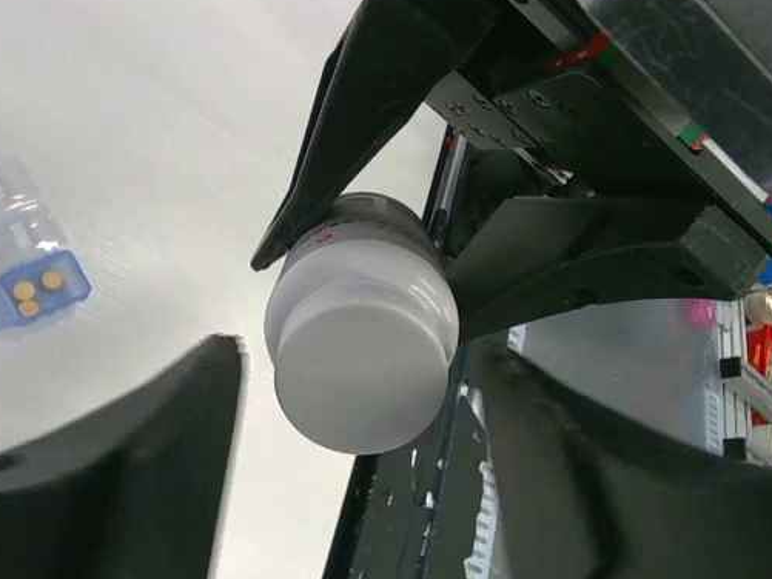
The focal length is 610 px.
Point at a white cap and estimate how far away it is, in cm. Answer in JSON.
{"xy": [359, 361], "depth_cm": 13.1}
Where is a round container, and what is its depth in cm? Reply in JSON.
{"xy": [362, 327], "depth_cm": 12.9}
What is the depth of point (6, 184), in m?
0.32
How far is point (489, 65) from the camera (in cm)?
15.5
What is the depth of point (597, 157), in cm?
14.2
